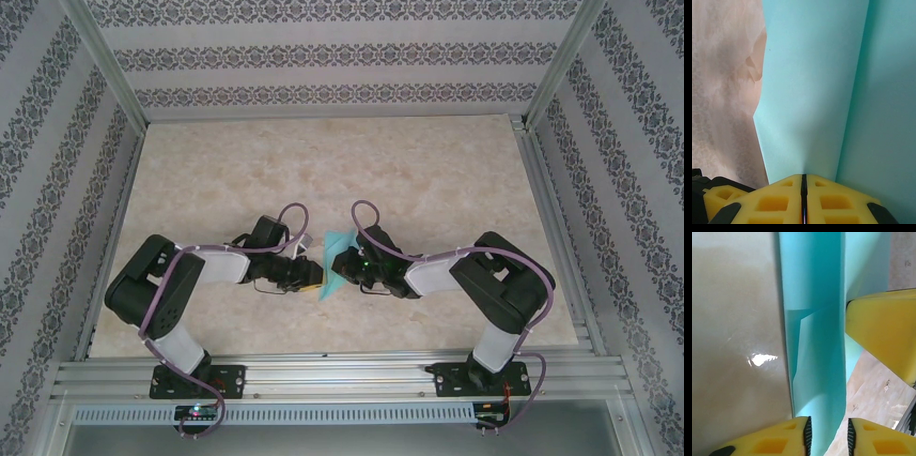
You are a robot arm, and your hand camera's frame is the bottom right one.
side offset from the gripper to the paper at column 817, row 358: 0.6 centimetres to the left
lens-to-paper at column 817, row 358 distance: 9.6 centimetres
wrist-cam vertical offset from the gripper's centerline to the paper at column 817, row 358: 2.8 centimetres up
